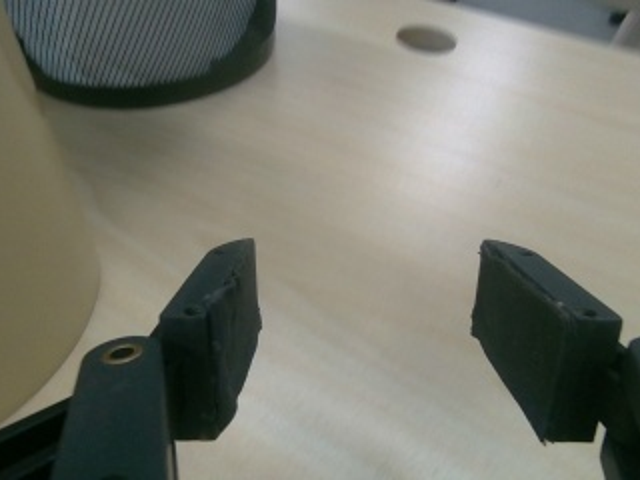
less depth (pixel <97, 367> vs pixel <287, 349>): pixel <97, 367>
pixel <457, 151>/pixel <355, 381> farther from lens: pixel <457, 151>
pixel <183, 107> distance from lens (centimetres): 27.2
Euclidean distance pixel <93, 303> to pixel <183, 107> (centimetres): 14.3
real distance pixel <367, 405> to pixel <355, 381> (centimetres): 1.0
